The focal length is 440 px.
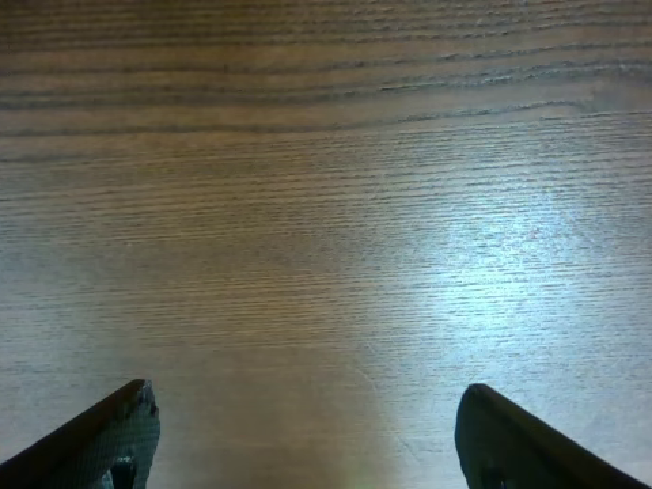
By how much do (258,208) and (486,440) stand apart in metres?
0.117

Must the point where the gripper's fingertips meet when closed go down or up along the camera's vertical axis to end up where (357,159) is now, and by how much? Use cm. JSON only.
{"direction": "up", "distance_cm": 6.6}

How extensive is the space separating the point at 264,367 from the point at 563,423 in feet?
0.560

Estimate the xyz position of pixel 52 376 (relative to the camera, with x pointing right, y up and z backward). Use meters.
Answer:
(-0.137, -0.066, -0.214)

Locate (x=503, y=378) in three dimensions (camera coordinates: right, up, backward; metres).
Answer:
(0.090, -0.068, -0.229)

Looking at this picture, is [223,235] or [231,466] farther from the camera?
[231,466]

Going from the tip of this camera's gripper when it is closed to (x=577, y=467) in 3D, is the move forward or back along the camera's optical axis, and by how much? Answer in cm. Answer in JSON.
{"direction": "back", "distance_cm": 3.4}

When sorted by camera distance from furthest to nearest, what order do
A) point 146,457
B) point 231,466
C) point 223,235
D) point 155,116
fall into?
point 231,466 > point 223,235 > point 155,116 > point 146,457

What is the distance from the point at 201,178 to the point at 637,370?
234mm

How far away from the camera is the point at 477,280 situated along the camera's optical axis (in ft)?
0.640

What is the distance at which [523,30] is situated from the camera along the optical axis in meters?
0.144

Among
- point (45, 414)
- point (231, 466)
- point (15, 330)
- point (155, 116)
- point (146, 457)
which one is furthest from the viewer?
point (231, 466)

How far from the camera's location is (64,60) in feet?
0.459

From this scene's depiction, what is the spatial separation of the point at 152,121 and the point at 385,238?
0.324 ft

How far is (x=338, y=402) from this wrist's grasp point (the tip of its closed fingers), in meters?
0.146

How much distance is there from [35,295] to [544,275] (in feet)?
0.731

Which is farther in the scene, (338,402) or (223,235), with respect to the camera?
(338,402)

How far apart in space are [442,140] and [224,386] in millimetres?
157

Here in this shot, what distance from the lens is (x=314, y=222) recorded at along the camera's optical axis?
176 millimetres

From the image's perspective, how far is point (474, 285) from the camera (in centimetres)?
19.7

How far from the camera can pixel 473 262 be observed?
0.623 ft

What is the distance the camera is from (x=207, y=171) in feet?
0.533

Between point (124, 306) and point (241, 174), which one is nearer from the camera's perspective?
point (241, 174)

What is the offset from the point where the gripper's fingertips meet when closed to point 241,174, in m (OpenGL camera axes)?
(-0.028, 0.061, -0.069)

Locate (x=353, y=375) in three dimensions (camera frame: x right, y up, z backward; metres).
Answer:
(0.014, -0.066, -0.222)

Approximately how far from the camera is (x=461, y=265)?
0.191 meters

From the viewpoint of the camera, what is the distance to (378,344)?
21.2 cm
